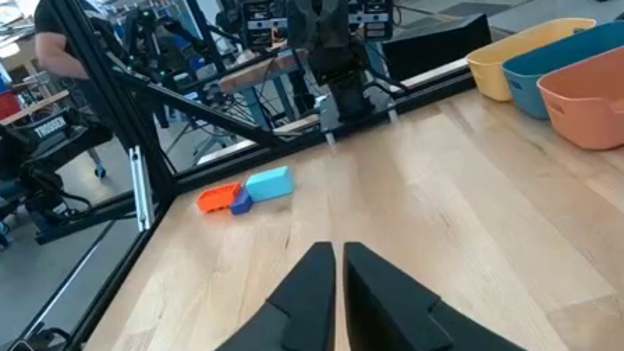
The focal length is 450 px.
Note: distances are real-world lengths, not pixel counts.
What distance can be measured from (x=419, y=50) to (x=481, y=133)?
7.215ft

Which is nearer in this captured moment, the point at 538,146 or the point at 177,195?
the point at 538,146

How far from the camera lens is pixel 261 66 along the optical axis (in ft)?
6.36

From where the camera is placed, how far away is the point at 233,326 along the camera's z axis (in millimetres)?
393

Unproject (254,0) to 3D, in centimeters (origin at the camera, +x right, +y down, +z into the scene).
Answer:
(-7.2, -21.7, 56.1)

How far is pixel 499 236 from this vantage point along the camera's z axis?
1.230 ft

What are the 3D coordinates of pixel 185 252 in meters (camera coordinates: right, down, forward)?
(-0.160, 0.098, 0.566)

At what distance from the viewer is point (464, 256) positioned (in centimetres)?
36.5

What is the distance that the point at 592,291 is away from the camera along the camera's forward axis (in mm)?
281

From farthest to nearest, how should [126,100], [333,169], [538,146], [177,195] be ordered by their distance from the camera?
[177,195]
[126,100]
[333,169]
[538,146]

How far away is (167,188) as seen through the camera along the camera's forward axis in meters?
0.79

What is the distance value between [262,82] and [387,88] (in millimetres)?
1279

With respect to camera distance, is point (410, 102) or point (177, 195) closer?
point (410, 102)

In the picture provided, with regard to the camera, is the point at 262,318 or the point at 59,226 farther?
the point at 59,226

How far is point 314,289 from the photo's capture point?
7.7 cm

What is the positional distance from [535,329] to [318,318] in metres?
0.26

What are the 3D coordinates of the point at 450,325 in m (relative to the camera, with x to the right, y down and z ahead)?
(0.020, 0.022, 0.065)

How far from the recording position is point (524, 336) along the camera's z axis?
275 mm

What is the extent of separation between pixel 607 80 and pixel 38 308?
2.96 metres

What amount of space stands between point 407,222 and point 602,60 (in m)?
0.27

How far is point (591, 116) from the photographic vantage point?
0.42m

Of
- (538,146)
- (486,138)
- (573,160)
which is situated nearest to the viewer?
(573,160)

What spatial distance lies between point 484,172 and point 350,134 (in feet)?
0.96
